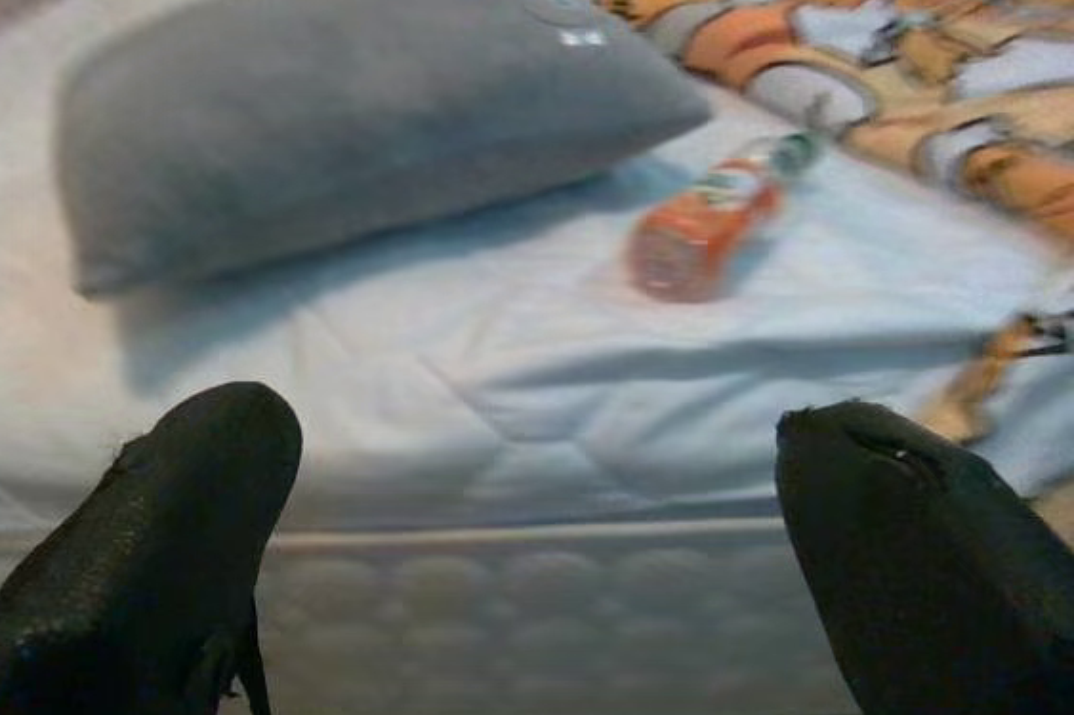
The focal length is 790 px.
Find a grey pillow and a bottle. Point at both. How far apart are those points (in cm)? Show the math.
Grey pillow: at (304, 113), depth ≈ 44.8 cm
Bottle: at (681, 246), depth ≈ 45.5 cm
Difference across the image ≈ 22.9 cm
Depth difference = 45.5 − 44.8 = 0.7 cm
Straight-line distance = √(difference across the image² + depth difference²) = √(22.9² + 0.7²) = 22.9 cm
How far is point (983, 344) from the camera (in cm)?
43.6
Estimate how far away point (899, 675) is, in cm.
7.6
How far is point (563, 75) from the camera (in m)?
0.492
